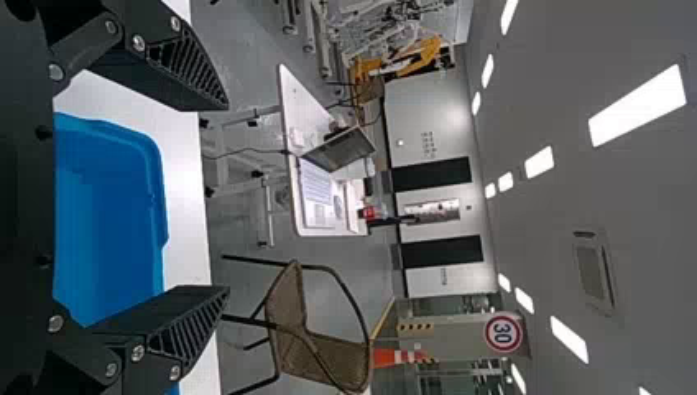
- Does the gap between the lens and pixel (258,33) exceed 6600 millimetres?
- no
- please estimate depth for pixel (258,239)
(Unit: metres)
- 2.346 metres.
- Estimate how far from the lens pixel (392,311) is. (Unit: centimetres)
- Depth: 780.2 centimetres.
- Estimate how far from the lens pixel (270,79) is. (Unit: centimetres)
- Roughly 291.4 centimetres from the viewpoint.
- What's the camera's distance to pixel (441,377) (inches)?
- About 355.4 inches.
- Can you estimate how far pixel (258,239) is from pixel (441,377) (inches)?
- They're about 333.1 inches apart.
